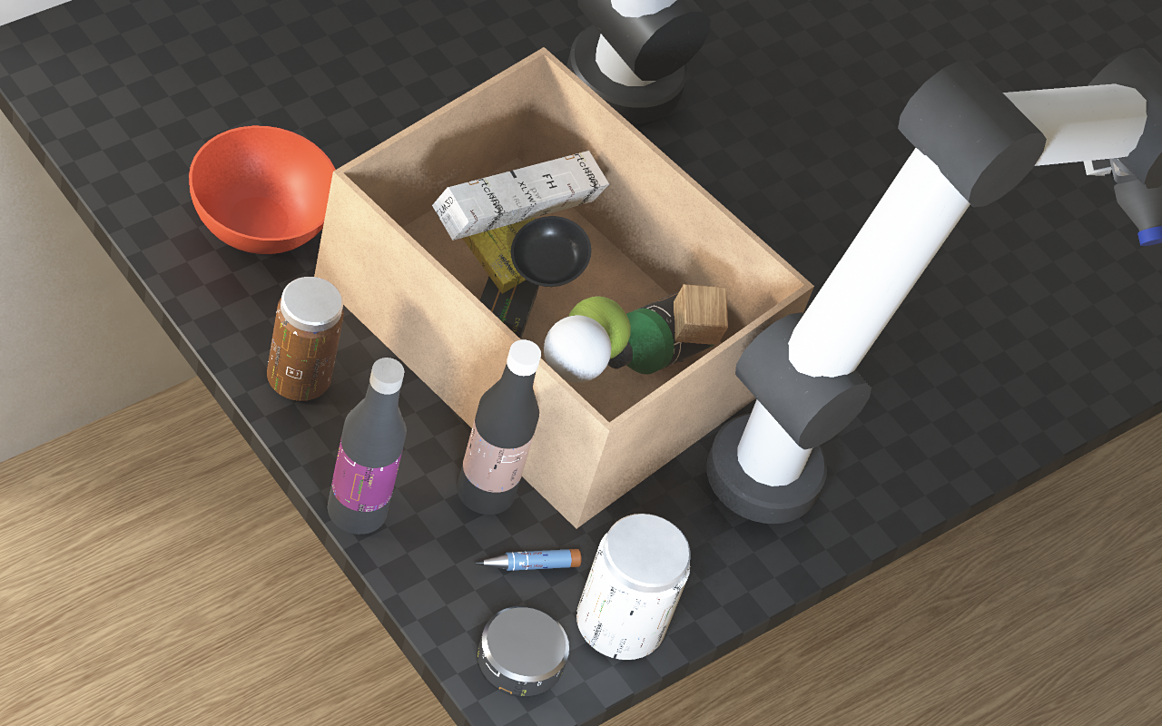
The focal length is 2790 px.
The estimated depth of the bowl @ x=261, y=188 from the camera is 9.8 feet.
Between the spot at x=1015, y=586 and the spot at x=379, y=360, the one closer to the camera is the spot at x=379, y=360.
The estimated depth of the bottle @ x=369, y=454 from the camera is 8.7 feet.
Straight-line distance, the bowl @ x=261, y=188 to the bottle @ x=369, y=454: 1.5 feet.
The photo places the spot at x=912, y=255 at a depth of 8.6 feet.
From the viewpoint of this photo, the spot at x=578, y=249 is 9.5 feet away.
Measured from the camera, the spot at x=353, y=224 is 9.3 feet away.
